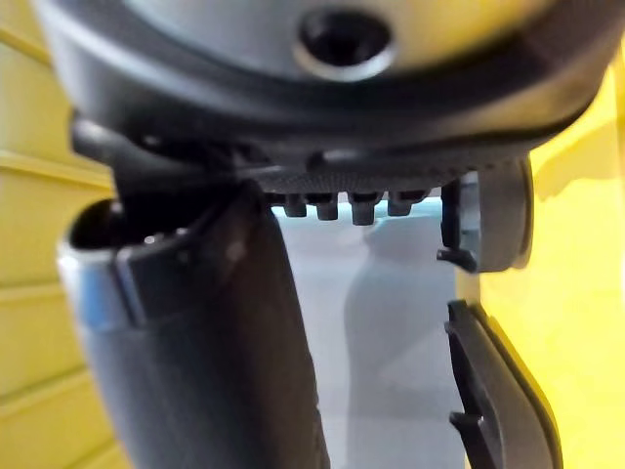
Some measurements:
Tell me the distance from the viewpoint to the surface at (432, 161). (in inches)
2.0 in.

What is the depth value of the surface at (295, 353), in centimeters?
7.3 cm.

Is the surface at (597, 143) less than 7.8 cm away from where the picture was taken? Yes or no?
No.

